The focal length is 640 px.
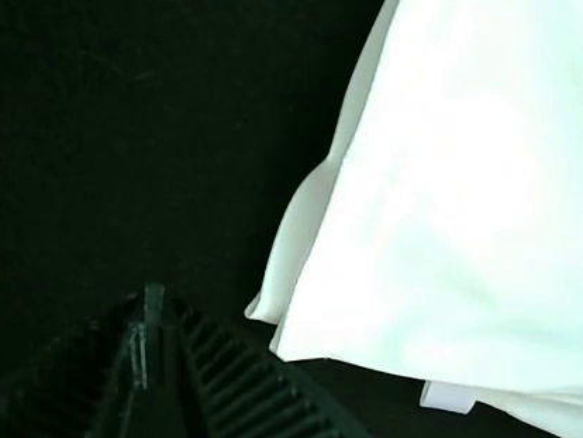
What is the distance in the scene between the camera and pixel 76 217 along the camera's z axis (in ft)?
0.548

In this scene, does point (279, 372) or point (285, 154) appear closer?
point (279, 372)

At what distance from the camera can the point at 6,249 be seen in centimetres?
16.6

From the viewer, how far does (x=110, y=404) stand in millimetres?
96

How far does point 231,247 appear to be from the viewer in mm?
174

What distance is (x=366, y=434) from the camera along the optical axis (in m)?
0.092

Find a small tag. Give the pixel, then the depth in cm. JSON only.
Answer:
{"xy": [449, 399], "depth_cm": 19.2}

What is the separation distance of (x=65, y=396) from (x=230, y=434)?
2.6cm

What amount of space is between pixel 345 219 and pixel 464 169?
0.110ft

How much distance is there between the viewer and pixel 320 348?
17.9 cm

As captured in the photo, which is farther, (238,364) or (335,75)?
(335,75)

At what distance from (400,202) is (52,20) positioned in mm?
101

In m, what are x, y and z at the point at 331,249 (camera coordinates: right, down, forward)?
(0.010, 0.008, 0.172)

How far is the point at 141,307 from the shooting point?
12.3 cm

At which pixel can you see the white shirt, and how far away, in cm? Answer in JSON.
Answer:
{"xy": [485, 169], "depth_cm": 17.5}

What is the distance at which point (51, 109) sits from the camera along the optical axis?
0.523 ft

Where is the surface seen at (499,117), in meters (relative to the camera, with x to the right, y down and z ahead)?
(0.053, -0.026, 0.172)

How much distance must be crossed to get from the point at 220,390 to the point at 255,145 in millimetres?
82
